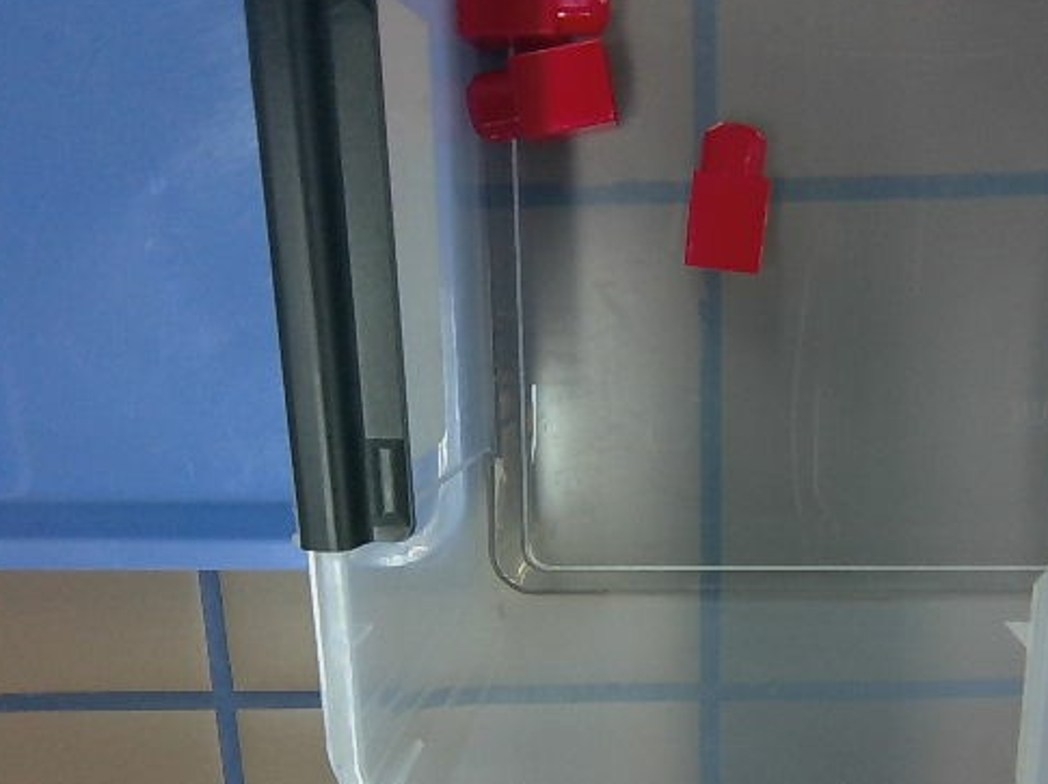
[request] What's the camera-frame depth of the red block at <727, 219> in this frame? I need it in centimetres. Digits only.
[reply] 39.6
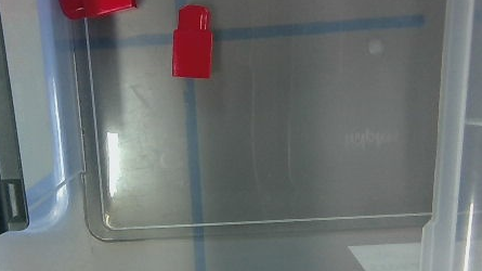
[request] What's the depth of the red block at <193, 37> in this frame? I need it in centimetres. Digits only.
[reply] 39.3
